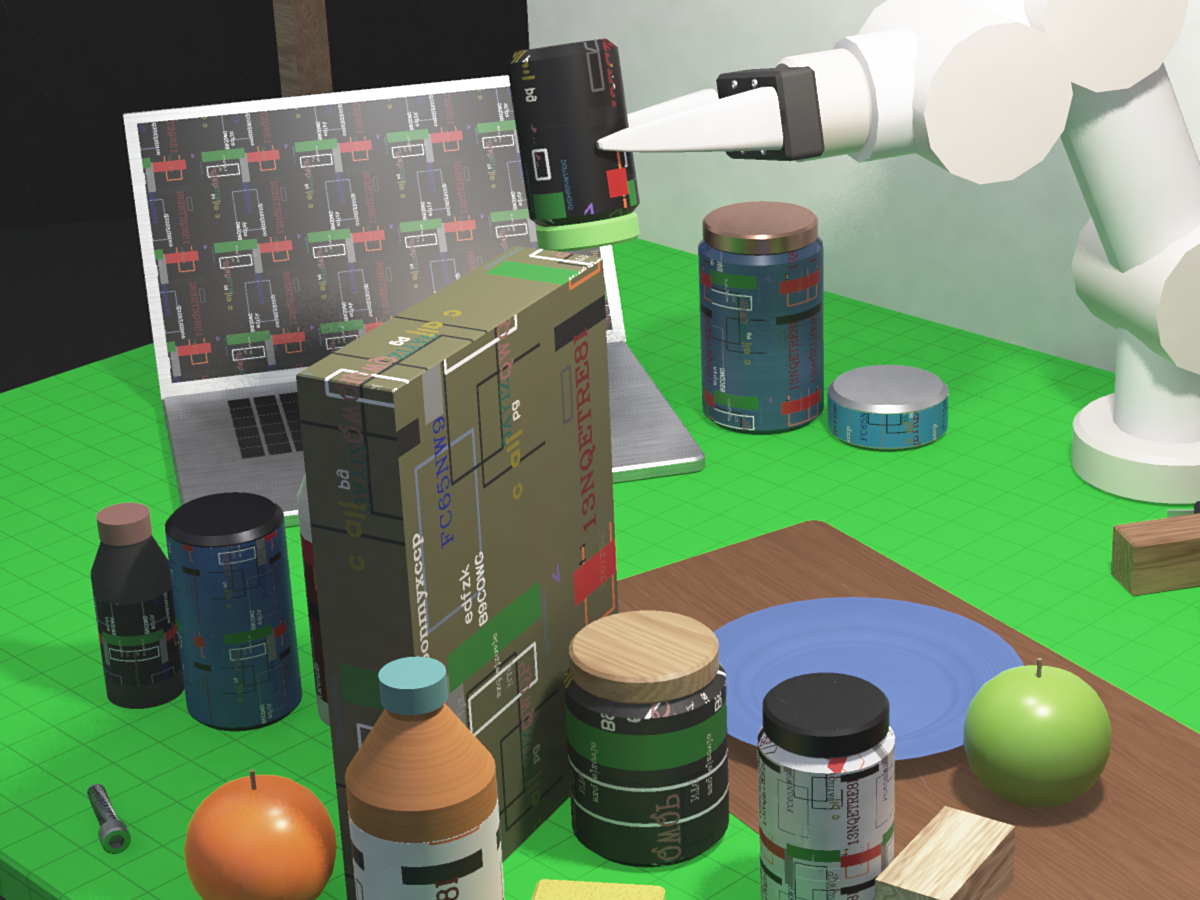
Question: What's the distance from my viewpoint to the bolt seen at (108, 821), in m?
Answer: 1.26 m

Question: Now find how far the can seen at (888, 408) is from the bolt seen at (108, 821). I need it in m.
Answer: 0.66 m

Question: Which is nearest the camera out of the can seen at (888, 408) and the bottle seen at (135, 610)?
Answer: the bottle

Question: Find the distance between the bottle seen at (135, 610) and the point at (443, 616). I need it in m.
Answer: 0.30 m

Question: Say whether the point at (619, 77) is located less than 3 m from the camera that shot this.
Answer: yep

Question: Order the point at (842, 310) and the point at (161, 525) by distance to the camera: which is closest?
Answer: the point at (161, 525)

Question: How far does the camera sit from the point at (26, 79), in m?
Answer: 4.50 m

